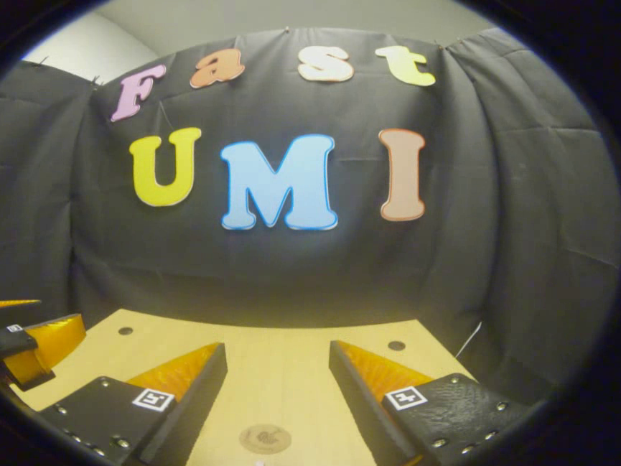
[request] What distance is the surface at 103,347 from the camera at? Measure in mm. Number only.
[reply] 430
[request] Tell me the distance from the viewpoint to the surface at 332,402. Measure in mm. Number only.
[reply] 361
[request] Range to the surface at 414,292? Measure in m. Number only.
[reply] 0.683
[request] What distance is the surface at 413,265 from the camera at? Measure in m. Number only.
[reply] 0.669
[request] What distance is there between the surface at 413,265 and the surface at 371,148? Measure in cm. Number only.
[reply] 40.1
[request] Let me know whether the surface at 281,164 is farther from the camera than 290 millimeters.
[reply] yes
